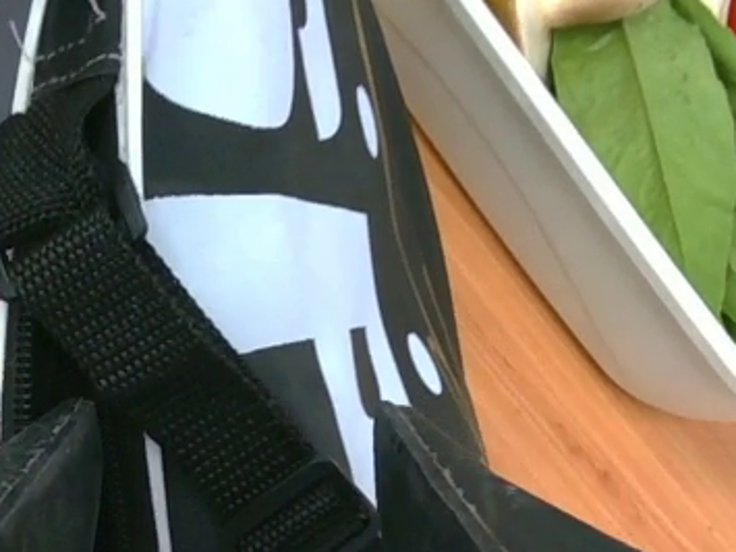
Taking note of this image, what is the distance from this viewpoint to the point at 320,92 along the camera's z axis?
0.196 metres

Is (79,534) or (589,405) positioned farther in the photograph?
(589,405)

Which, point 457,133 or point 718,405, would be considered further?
point 457,133

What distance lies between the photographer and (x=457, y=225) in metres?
0.392

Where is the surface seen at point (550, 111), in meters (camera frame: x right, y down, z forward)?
(0.062, -0.057, 0.324)

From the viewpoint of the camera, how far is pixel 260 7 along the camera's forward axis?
180 millimetres

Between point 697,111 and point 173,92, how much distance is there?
280mm

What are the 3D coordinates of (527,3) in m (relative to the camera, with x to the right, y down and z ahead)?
(0.064, -0.112, 0.382)

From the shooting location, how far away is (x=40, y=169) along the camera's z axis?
0.441ft

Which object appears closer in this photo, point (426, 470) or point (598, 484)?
point (426, 470)

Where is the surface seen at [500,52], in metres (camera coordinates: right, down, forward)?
(0.045, -0.078, 0.324)

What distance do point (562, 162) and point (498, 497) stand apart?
0.240 meters

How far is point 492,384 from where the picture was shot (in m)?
0.372

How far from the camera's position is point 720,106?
38.0 cm

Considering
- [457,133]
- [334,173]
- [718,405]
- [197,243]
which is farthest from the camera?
[457,133]

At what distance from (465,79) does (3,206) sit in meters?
0.244

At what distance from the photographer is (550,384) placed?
386mm

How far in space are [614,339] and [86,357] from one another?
0.276 metres

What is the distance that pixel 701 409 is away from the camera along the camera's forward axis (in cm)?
36.3

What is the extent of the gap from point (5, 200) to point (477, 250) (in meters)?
0.278

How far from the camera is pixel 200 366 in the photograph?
0.136m

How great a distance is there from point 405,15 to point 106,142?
0.795 ft

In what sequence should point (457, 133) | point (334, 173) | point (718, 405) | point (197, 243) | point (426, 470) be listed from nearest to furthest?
point (426, 470)
point (197, 243)
point (334, 173)
point (718, 405)
point (457, 133)
